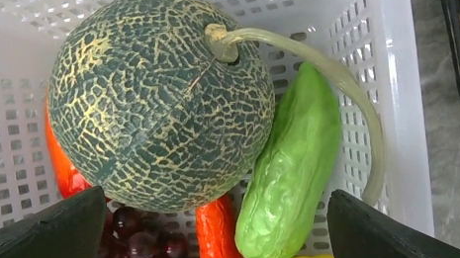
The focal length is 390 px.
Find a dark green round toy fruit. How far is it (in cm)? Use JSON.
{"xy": [163, 124], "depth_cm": 16.3}
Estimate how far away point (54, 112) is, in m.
0.181
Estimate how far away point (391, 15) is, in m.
0.149
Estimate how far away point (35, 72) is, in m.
0.277
